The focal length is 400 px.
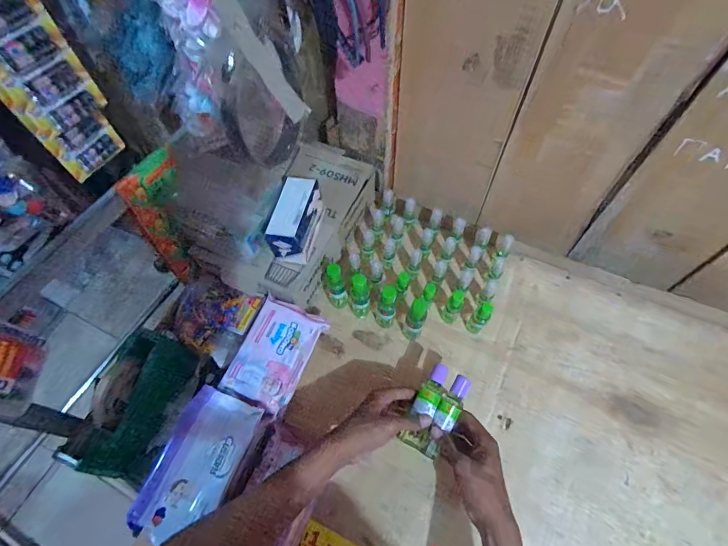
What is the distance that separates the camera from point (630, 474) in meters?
0.57

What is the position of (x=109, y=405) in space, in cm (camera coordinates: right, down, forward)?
(-34.5, 18.0, 54.2)

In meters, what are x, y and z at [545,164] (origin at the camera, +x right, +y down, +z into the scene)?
(0.306, -0.182, 0.675)

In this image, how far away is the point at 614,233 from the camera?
2.360 feet

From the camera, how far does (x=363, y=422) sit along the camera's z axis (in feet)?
1.64

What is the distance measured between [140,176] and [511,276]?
0.60 metres

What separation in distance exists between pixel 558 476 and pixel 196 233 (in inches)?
25.89

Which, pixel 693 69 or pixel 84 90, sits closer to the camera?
pixel 84 90

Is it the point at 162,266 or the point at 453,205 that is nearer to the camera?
the point at 162,266

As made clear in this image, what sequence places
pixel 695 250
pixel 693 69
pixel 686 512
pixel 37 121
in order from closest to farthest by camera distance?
pixel 37 121 < pixel 693 69 < pixel 686 512 < pixel 695 250

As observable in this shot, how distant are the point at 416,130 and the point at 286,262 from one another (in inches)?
13.29

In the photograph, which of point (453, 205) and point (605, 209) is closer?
point (605, 209)

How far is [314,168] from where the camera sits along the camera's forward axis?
2.374 feet

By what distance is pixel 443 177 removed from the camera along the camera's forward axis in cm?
78.0

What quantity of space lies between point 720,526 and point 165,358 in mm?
804

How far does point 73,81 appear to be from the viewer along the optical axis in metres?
0.36

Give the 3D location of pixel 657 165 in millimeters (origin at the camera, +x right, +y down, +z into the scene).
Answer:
(432, -158, 590)

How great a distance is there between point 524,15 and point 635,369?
54.4 cm

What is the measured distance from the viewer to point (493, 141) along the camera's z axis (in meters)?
0.67

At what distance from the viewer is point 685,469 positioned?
0.57m

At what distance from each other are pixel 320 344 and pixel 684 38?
625 mm

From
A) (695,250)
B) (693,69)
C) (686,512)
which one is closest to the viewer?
(693,69)

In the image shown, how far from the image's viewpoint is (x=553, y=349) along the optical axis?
66.5 cm
